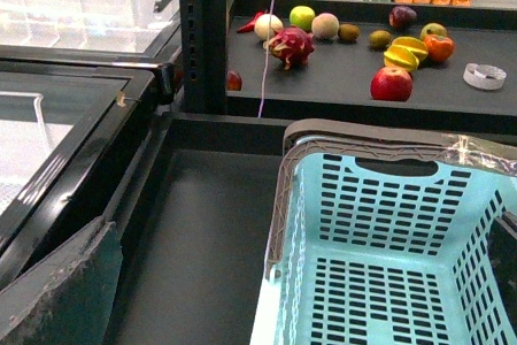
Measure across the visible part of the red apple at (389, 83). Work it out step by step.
Physical span ~ 9.4 cm
Edges: (371, 83), (411, 83)
Span in pixels = 411 - 371 = 40 px
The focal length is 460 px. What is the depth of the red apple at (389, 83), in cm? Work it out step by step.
Distance from the camera = focal length * physical span / span in pixels = 460 * 9.4 / 40 = 108.1 cm
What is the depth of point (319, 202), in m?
0.666
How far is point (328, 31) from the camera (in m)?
1.455
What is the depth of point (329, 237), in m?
0.693
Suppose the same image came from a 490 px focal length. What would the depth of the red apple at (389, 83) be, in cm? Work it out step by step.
Distance from the camera = focal length * physical span / span in pixels = 490 * 9.4 / 40 = 115.2 cm
